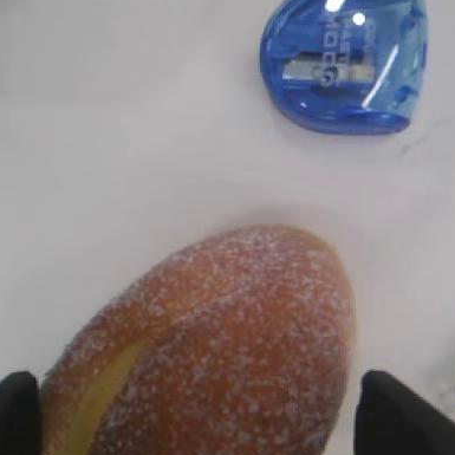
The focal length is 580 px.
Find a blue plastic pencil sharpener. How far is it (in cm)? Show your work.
Location: (346, 62)
Edges: (260, 66), (426, 66)
Size in the image = 426 - 260 = 166 px
Physical size ~ 3.9 cm
Distance = focal length * physical size / size in the image = 580 * 3.9 / 166 = 13.6 cm
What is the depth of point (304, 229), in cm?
15.7
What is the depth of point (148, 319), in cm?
12.0
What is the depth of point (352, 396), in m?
0.160
